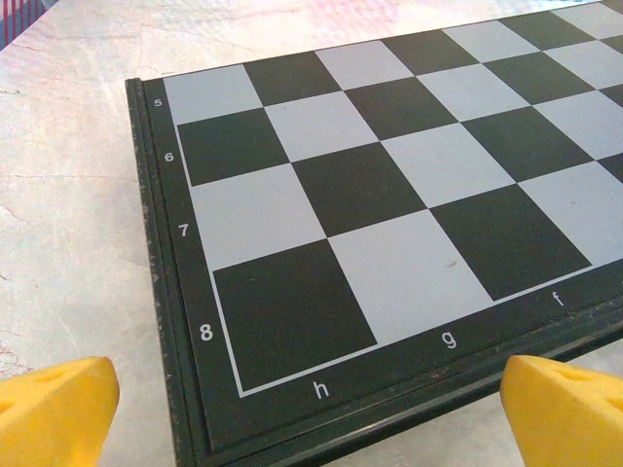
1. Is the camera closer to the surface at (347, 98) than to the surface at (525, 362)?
No
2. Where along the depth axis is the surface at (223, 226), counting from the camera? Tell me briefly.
I'd say 134 millimeters.
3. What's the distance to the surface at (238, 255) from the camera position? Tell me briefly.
I'd estimate 127 millimeters.
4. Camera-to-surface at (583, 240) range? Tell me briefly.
Estimated at 131 millimeters.
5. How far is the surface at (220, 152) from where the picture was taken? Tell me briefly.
I'd say 157 millimeters.
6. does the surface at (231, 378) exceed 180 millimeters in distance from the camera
No
